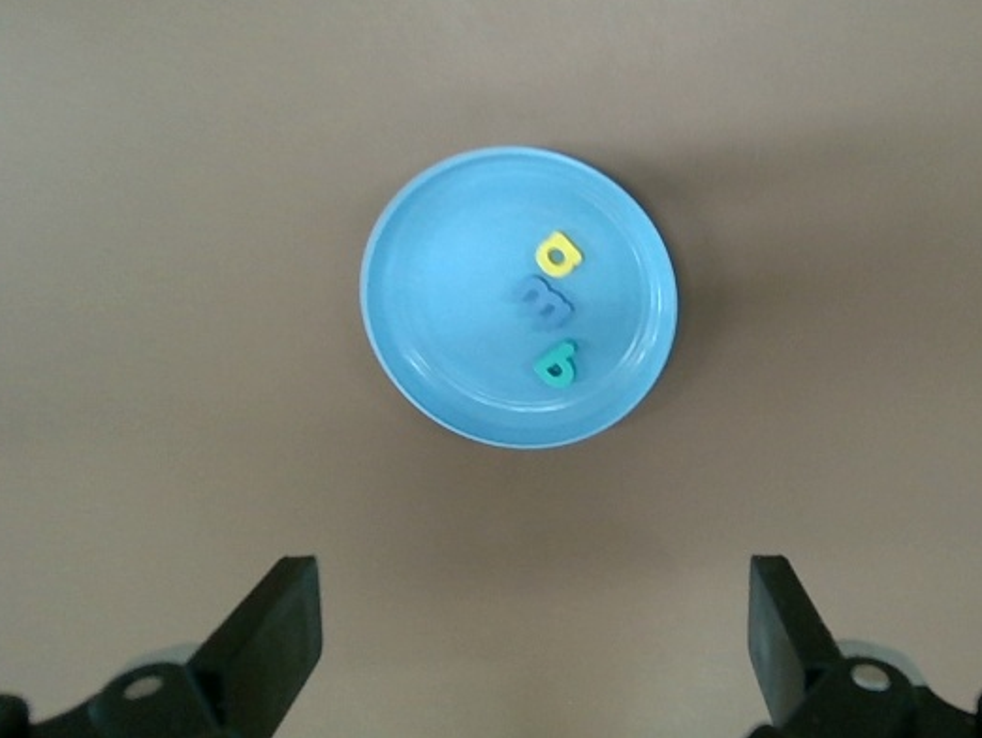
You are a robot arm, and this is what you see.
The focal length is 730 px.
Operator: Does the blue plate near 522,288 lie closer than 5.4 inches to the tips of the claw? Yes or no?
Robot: no
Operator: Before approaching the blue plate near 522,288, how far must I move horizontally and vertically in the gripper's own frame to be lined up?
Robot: 1.2 inches to the left / 1.6 inches up
